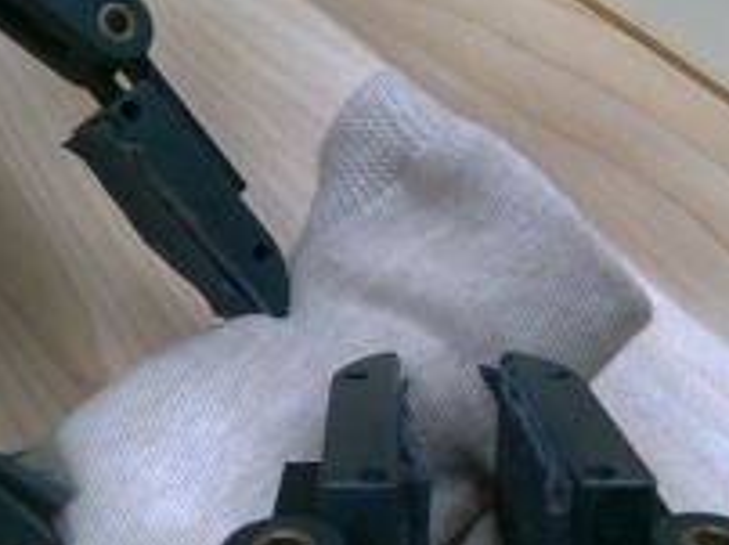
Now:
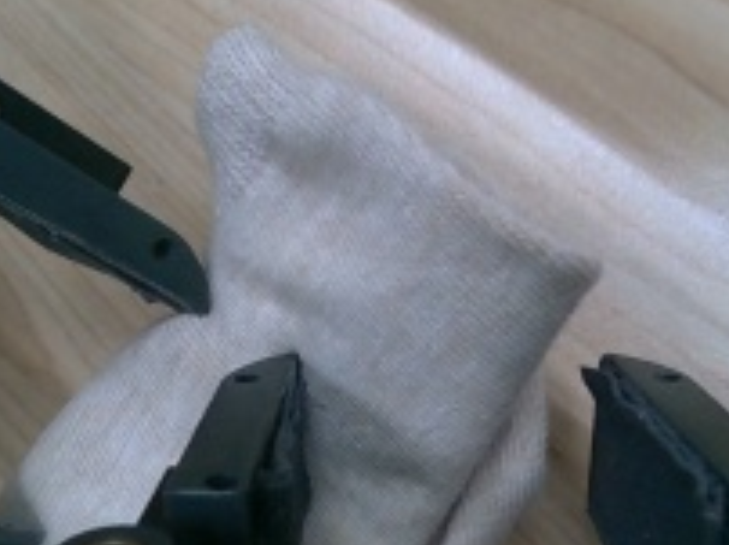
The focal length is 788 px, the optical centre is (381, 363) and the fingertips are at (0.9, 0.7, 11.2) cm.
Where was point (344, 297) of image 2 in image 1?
[445, 302]
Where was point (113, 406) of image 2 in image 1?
[173, 377]
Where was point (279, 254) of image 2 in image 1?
[382, 263]
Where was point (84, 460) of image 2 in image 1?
[135, 424]
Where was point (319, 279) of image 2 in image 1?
[420, 285]
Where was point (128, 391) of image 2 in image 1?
[190, 365]
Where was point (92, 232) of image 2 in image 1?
[210, 220]
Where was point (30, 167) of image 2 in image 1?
[180, 148]
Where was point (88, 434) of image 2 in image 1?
[141, 401]
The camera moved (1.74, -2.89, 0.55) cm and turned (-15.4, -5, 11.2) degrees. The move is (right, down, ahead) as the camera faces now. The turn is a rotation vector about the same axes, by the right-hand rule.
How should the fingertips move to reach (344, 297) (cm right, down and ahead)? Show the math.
Same point in image 1: (445, 302)
Lens distortion: small
Corrected for the turn = (445, 302) rotated by (15.4, 5, -11.2) degrees = (485, 59)
Parallax in y = 59 - 297 = -238 px
Pixels from centre = 59 - 363 = -304 px
Depth = (focal length · move down - pixels from centre · move ahead) / parallax = (788 · (-2.89) - (-304) · 0.55) / (-238) = (-2277.32 - (-167.2)) / (-238) = -2110.12 / (-238) = 8.9 cm
Right of the camera = (x - centre x) · depth / focal length = (344 - 381) · 8.9 / 788 = -0.4 cm
Down from the camera = (y - centre y) · depth / focal length = (297 - 363) · 8.9 / 788 = -0.7 cm
Offset = (right, down, depth) - fingertips = (-0.4, -0.7, 8.9) - (0.9, 0.7, 11.2) = (-1.3, -1.4, -2.3) cm
Between the fingers? no
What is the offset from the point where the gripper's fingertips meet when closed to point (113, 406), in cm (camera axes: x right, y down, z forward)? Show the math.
Same point in image 1: (173, 377)
Lens distortion: small
Corrected for the turn = (173, 377) rotated by (15.4, 5, -11.2) degrees = (227, 198)
Parallax in y = 198 - 406 = -208 px
Pixels from centre = 198 - 363 = -165 px
Depth = (focal length · move down - pixels from centre · move ahead) / parallax = (788 · (-2.89) - (-165) · 0.55) / (-208) = (-2277.32 - (-90.75)) / (-208) = -2186.57 / (-208) = 10.5 cm
Right of the camera = (x - centre x) · depth / focal length = (113 - 381) · 10.5 / 788 = -3.6 cm
Down from the camera = (y - centre y) · depth / focal length = (406 - 363) · 10.5 / 788 = 0.6 cm
Offset = (right, down, depth) - fingertips = (-3.6, 0.6, 10.5) - (0.9, 0.7, 11.2) = (-4.5, -0.1, -0.7) cm
Between the fingers? maybe
